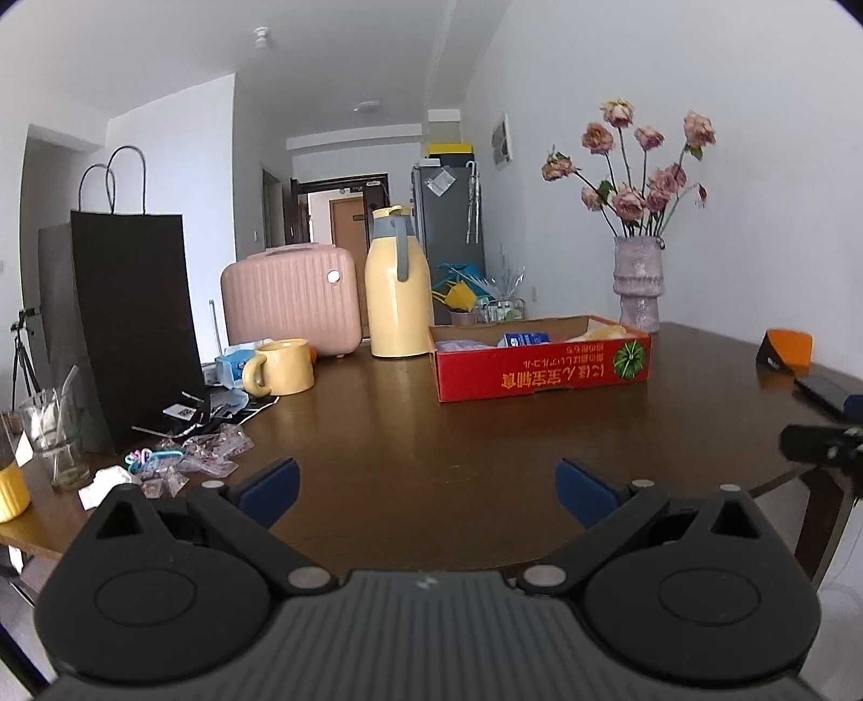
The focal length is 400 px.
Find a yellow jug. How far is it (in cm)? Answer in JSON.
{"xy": [397, 294], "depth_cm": 79.8}
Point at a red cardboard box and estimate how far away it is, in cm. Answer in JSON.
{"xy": [539, 370], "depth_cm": 55.2}
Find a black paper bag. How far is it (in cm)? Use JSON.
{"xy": [129, 324], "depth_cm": 45.1}
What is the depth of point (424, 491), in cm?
33.5
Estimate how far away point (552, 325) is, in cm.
76.8
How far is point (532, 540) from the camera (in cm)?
25.7
